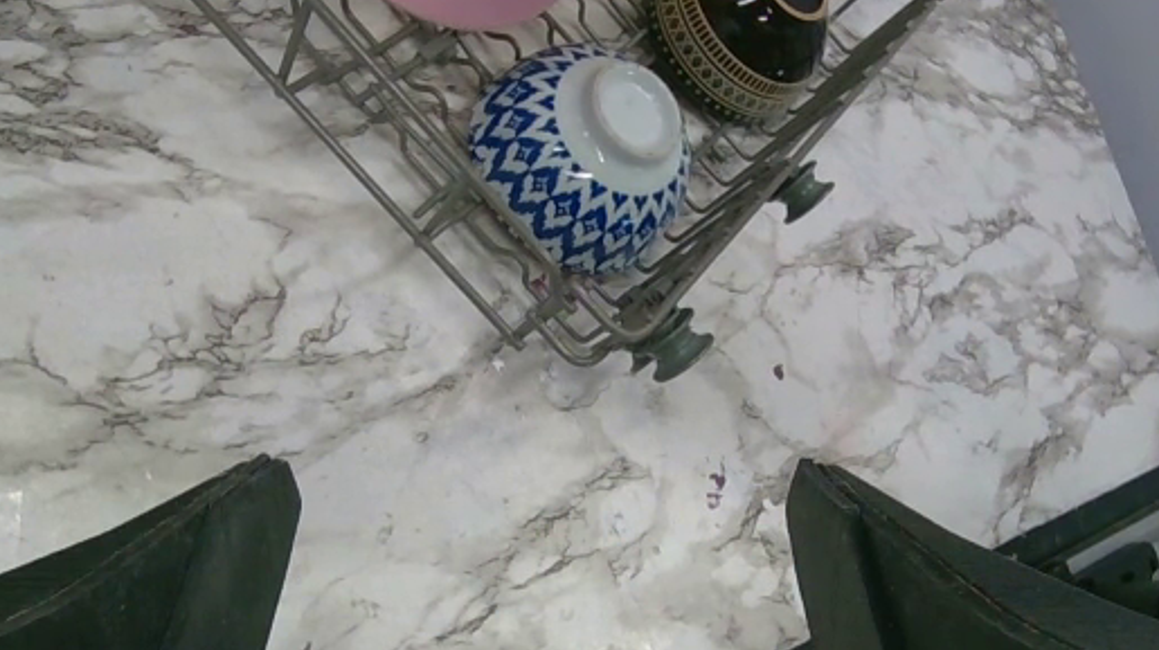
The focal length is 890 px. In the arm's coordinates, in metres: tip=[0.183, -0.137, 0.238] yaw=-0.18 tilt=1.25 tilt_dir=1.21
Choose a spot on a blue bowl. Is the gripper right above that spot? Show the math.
Blue bowl: pixel (579, 138)
Going straight down, the gripper lands at: (280, 589)
Gap right in the picture ≈ 0.096 m
Gap up in the picture ≈ 0.193 m
Picture right, in the arm's axes = (cos(yaw), sin(yaw)) = (cos(-0.18), sin(-0.18)) = (0.984, -0.179)
Picture up, in the arm's axes = (-sin(yaw), cos(yaw)) = (0.179, 0.984)
Move = gap right × picture right + gap up × picture up = 0.096 × (0.984, -0.179) + 0.193 × (0.179, 0.984) = (0.129, 0.173) m
Target = tip + move = (0.183, -0.137) + (0.129, 0.173) = (0.312, 0.036) m
Distance to move = √(0.129² + 0.173²) = 0.216 m
Lined up (within 0.02 m)? 0.216 ≥ 0.02, so no
